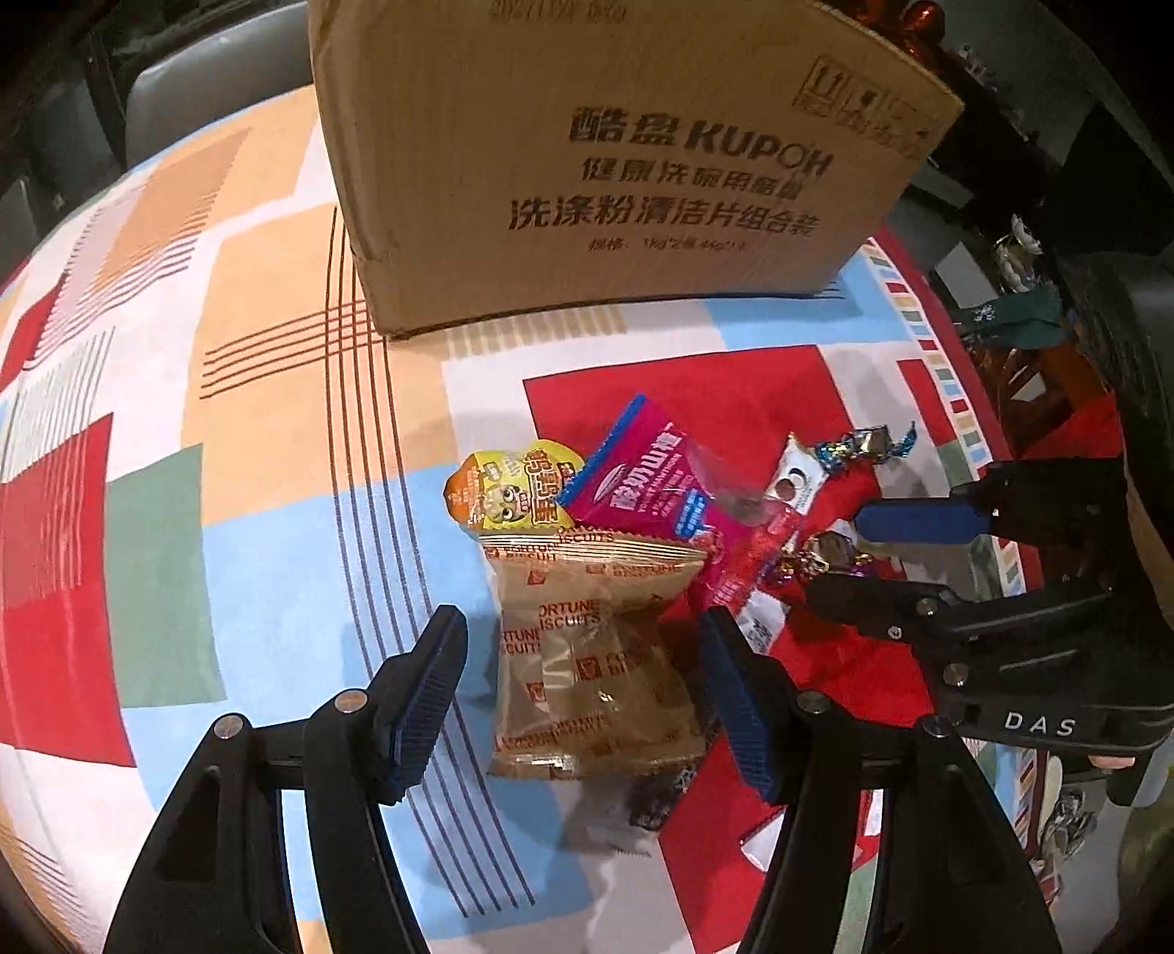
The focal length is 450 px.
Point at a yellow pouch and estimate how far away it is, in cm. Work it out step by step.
Position in the image: (513, 487)
Edges: (445, 485), (563, 487)
Apparent span = √((563 − 445)² + (487 − 485)²) = 118 px
True span ≈ 3.8 cm
Distance = focal length × true span / apparent span = 450 × 3.8 / 118 = 14.5 cm
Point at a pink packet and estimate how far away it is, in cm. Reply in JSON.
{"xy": [646, 483], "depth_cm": 14.5}
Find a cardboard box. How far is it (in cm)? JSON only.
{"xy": [608, 161], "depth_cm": 11.0}
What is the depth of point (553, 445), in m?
0.154
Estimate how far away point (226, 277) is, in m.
0.164
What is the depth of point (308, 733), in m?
0.063
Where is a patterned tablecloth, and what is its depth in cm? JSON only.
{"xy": [257, 439], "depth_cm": 14.7}
